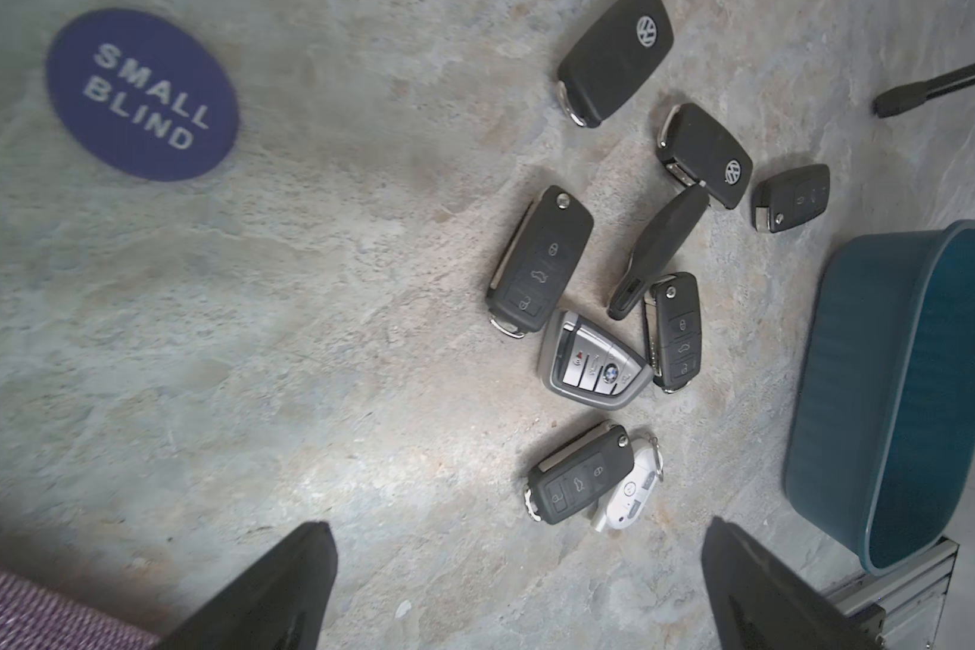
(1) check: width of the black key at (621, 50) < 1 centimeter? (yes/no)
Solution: No.
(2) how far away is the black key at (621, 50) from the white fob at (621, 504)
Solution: Roughly 0.229 meters.
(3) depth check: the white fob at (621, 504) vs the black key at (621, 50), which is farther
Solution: The white fob.
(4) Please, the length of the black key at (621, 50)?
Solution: Roughly 0.067 meters.
